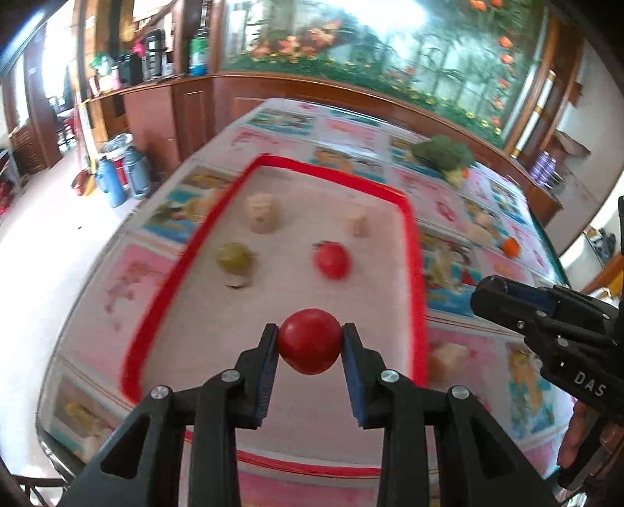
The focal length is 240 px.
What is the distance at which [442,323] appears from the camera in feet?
0.681

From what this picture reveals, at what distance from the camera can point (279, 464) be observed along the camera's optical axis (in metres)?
0.103

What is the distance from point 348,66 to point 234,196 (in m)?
1.173

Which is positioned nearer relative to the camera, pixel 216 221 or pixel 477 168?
pixel 216 221

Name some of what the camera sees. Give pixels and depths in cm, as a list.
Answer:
- red tray [416, 280]: 20.0 cm
- red tomato [308, 341]: 10.1 cm

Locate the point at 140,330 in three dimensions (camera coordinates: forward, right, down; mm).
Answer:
(132, -117, 43)

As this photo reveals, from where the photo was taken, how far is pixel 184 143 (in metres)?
1.152

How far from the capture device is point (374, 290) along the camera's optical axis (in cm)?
21.4

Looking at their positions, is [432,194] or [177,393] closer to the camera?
[177,393]

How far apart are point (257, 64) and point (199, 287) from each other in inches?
51.27

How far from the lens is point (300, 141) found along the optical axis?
373 mm

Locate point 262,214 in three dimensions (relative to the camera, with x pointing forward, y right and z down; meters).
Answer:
(0.218, -0.044, -0.050)

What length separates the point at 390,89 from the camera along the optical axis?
91.6 cm

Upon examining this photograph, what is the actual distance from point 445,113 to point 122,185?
2000 mm

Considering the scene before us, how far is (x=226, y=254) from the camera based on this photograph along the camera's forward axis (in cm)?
18.8

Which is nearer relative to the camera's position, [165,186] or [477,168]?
[165,186]

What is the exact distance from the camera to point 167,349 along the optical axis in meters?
0.149

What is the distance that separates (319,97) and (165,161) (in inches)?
39.81
